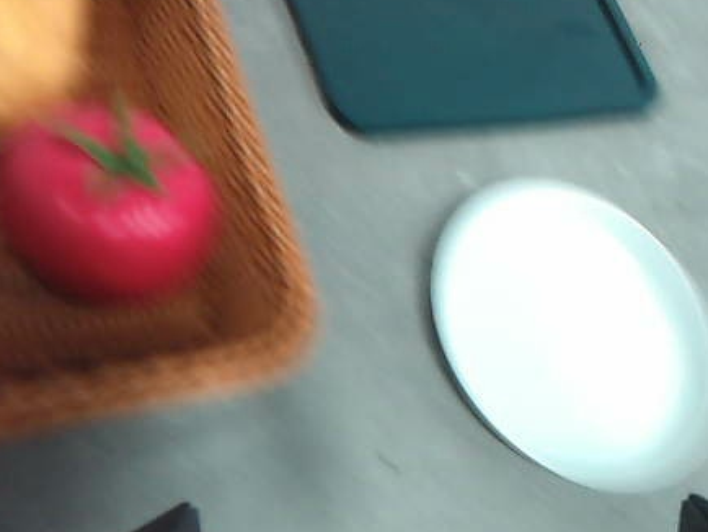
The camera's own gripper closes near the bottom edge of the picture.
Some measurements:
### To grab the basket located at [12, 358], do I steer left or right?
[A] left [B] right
A

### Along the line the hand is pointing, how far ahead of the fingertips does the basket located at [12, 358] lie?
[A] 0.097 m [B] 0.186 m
B

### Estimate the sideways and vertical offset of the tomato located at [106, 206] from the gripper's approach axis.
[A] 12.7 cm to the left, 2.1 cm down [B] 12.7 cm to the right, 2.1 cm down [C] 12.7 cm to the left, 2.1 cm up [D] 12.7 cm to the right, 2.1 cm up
C

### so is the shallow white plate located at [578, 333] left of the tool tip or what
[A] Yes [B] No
B

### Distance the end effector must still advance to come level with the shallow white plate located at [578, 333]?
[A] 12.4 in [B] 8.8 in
A

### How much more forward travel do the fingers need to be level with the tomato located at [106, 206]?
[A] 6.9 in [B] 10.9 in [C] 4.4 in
A

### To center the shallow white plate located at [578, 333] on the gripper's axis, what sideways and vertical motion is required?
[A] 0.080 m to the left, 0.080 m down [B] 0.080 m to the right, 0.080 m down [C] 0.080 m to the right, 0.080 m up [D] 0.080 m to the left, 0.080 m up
B

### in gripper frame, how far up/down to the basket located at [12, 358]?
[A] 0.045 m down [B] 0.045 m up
A

